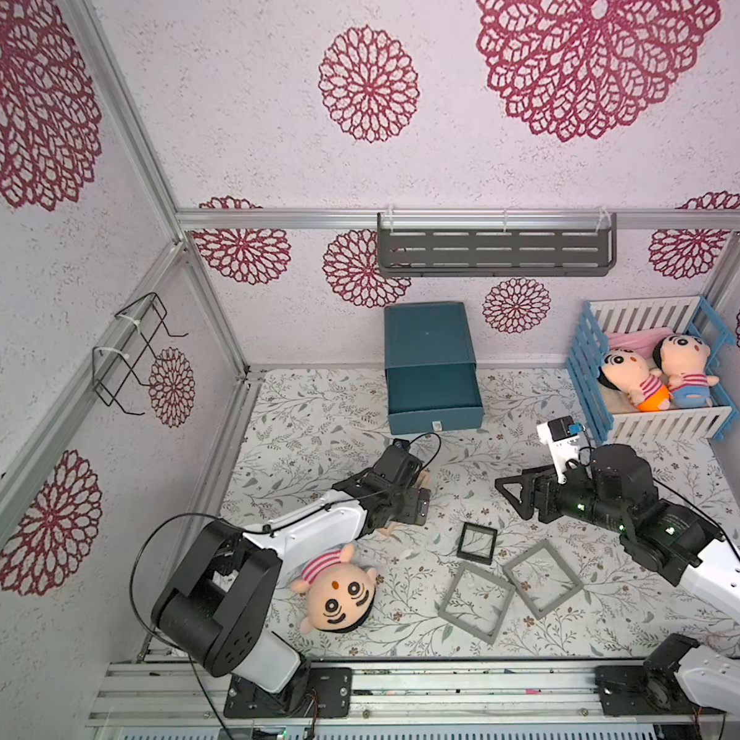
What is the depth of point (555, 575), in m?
0.888
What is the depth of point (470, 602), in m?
0.850
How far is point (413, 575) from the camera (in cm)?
88.7
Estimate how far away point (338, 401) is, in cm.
117.0
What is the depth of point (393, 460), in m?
0.720
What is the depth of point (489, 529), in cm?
93.4
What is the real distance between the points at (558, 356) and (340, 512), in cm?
86.9
